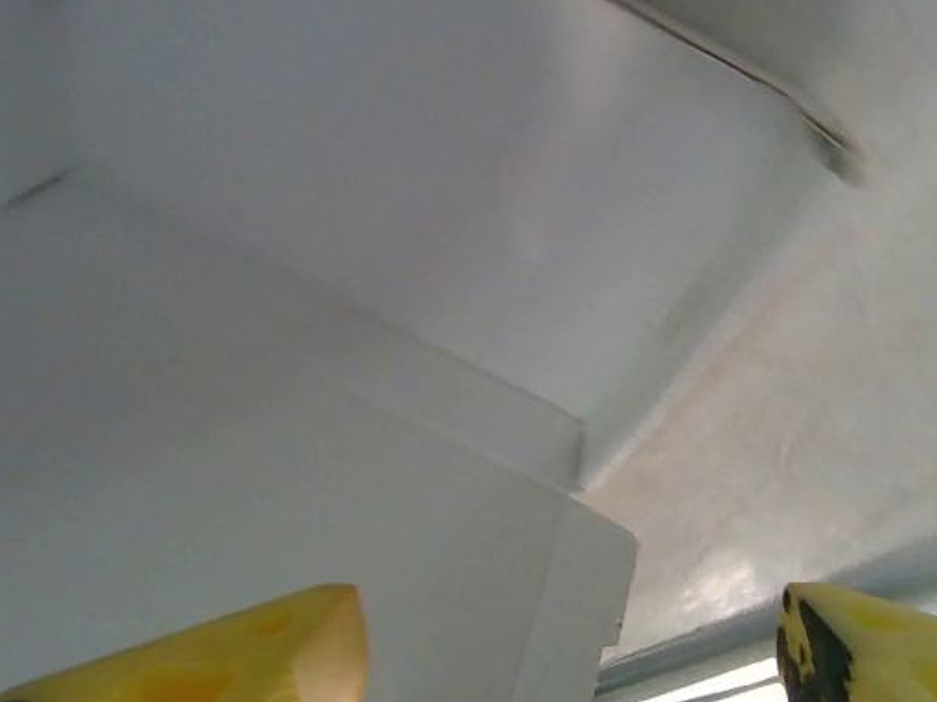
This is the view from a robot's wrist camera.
[request] How far forward until the jaws are level with the box near column 254, row 456?
1. 5.9 inches 2. 3.9 inches 3. 2.6 inches 4. 8.7 inches
[reply] 2. 3.9 inches
[request] Determine if the box near column 254, row 456 is positioned left of the end effector.
1. Yes 2. No
[reply] 1. Yes
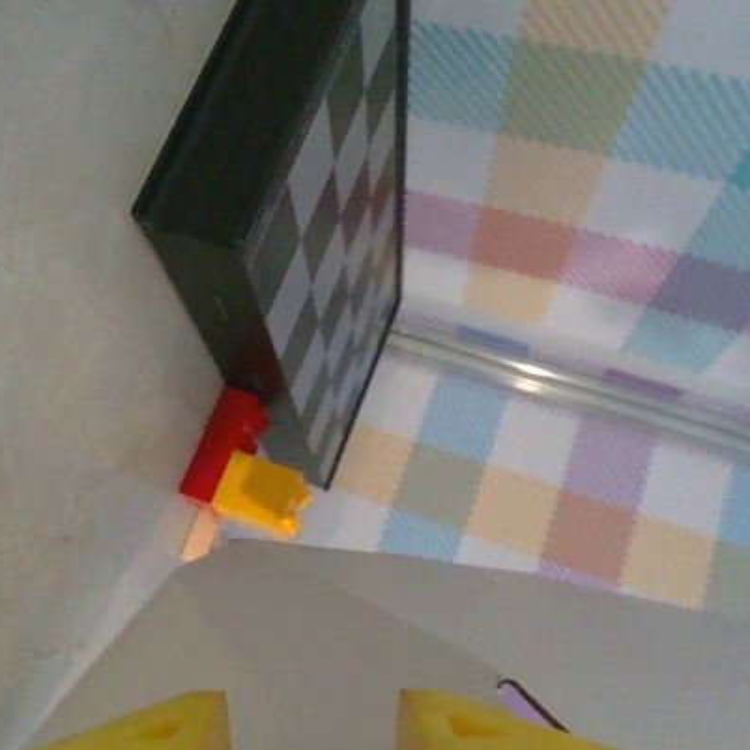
[request] How far forward until the jaws are level with the checkerboard near column 318, row 225?
1. 10.7 inches 2. 6.3 inches
[reply] 1. 10.7 inches
